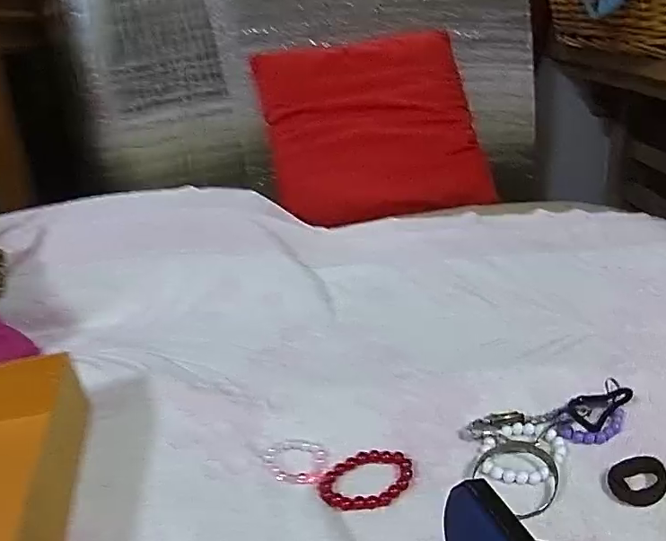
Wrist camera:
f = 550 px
camera-to-spot at (259, 532) distance = 33.3cm
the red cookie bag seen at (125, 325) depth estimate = not in view
farther from camera (the spot at (388, 65) vs the white cloth seen at (388, 320)) = the spot at (388, 65)
distance between the spot at (219, 210) and the spot at (72, 11) = 61.7cm
